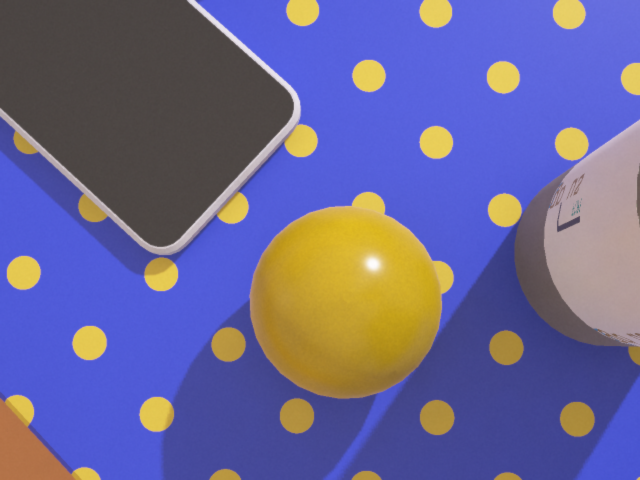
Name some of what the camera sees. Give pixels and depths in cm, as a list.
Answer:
- ball (345, 302): 23.7 cm

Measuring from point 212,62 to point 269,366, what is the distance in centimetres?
10.2

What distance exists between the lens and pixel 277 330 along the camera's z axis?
0.808 feet

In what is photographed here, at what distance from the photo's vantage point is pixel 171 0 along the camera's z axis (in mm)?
297

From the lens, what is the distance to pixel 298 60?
0.304 m

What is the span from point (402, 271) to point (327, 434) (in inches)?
2.90

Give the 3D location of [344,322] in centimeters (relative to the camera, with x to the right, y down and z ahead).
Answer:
(0.7, 2.2, 23.8)

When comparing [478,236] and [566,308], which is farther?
[478,236]

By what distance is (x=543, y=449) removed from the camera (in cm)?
28.9

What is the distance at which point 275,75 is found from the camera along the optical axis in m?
0.295

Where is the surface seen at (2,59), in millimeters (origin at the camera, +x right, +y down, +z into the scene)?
(-105, -60, 295)

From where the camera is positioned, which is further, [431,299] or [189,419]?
[189,419]

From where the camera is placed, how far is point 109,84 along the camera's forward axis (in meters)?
0.294

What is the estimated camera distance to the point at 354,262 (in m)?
0.240

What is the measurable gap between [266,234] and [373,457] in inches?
3.17

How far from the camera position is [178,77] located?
29.4cm
